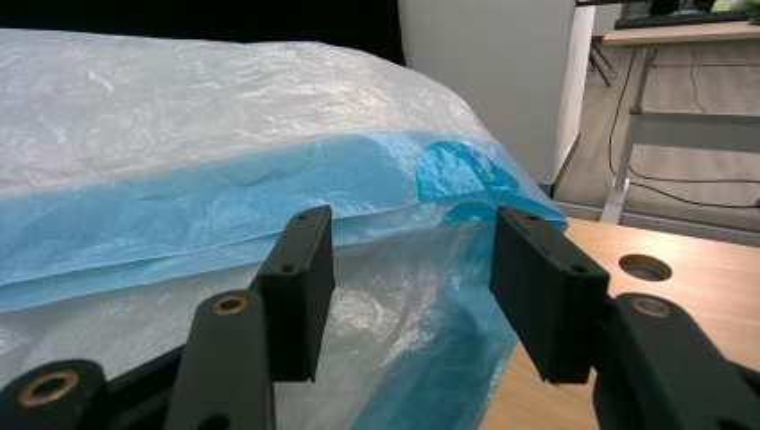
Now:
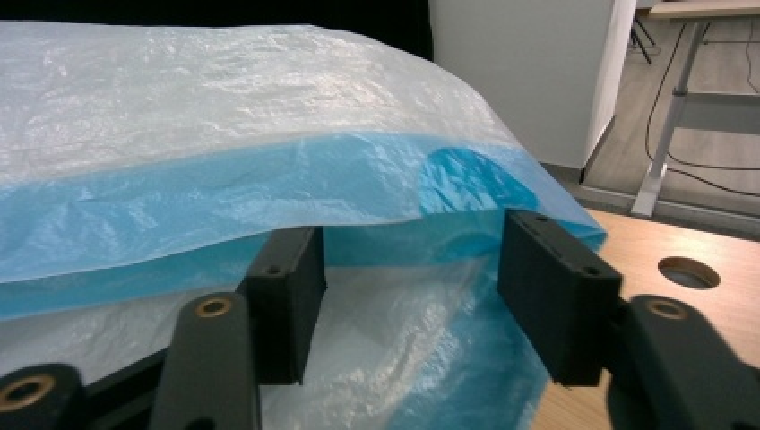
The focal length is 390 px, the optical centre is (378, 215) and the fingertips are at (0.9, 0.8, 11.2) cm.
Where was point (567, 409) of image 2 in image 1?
[540, 390]
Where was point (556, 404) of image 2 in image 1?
[530, 386]
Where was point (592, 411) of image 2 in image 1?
[568, 394]
